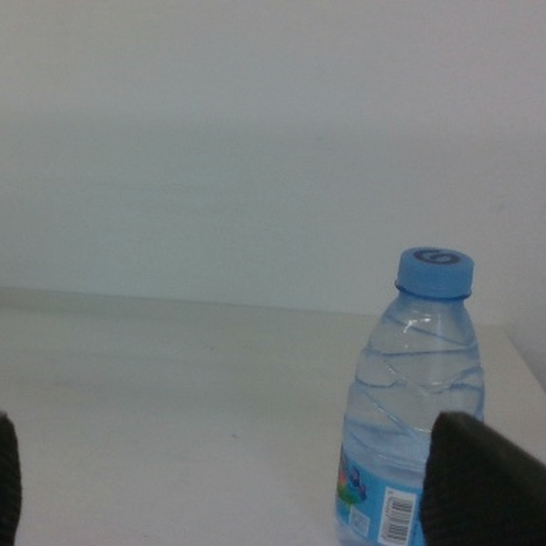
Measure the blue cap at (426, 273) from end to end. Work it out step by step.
Actual size: about 3.1 cm
Edge pixels: (398, 273), (472, 273)
Size in the image = 472 - 398 = 74 px
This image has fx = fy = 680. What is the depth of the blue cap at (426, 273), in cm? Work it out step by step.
Depth = focal length * actual size / size in the image = 680 * 3.1 / 74 = 28.5 cm
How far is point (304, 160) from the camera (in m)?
0.61
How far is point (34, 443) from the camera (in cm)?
44.2
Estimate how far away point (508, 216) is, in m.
0.60
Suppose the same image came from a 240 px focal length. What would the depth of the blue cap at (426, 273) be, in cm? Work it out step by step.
Depth = focal length * actual size / size in the image = 240 * 3.1 / 74 = 10.1 cm
